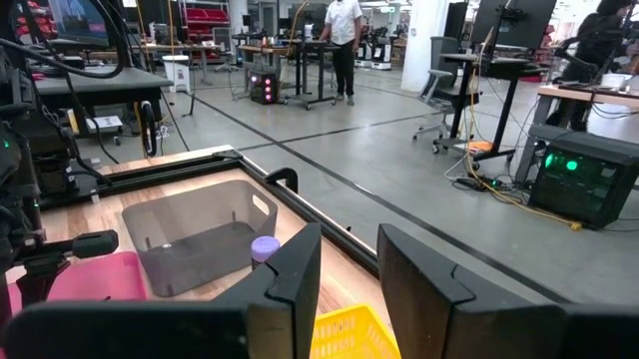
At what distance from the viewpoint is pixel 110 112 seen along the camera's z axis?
3.60m

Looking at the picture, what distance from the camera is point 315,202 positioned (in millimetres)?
2437

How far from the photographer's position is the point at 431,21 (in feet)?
19.03

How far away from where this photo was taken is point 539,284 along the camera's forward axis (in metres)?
1.76

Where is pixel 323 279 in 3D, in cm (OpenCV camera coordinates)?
(0.6, 14.3, 47.0)

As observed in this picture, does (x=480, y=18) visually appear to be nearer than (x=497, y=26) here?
No

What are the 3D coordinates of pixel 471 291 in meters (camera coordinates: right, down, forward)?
(0.029, 0.021, 0.061)

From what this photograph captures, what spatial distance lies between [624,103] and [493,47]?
99.0 centimetres

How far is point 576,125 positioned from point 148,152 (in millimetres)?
3140

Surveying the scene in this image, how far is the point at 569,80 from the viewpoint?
264.4 centimetres

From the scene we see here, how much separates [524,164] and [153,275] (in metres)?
3.08

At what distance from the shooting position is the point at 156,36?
5.42m

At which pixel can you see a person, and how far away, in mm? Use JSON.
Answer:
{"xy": [344, 30], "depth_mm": 4608}

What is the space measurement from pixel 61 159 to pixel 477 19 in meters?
3.31

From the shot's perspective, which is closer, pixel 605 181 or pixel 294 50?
pixel 605 181

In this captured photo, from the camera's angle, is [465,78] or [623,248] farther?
[465,78]

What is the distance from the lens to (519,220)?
2347 millimetres

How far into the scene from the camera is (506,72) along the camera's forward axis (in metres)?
2.73
